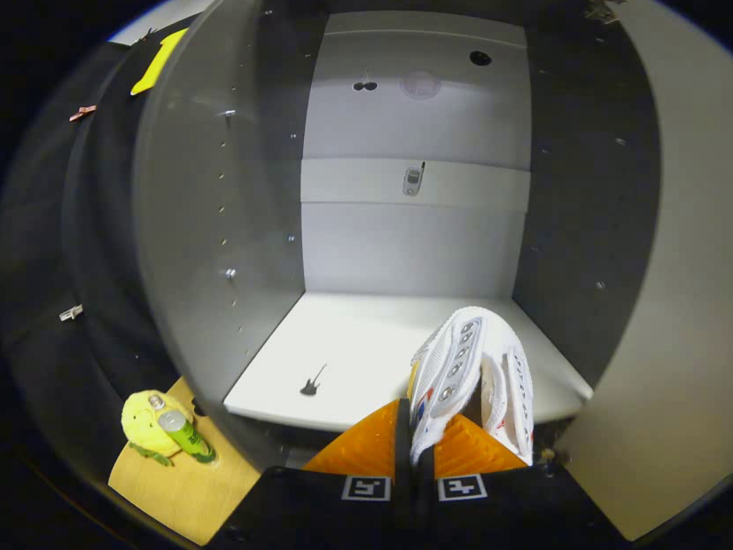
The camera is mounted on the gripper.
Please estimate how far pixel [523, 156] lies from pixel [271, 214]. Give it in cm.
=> 38.0 centimeters
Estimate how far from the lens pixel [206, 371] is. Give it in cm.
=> 20.0 centimeters
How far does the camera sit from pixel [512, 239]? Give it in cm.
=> 41.6 centimeters
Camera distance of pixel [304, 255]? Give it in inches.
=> 18.1 inches
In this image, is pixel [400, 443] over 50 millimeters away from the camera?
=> Yes
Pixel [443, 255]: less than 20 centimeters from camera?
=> No
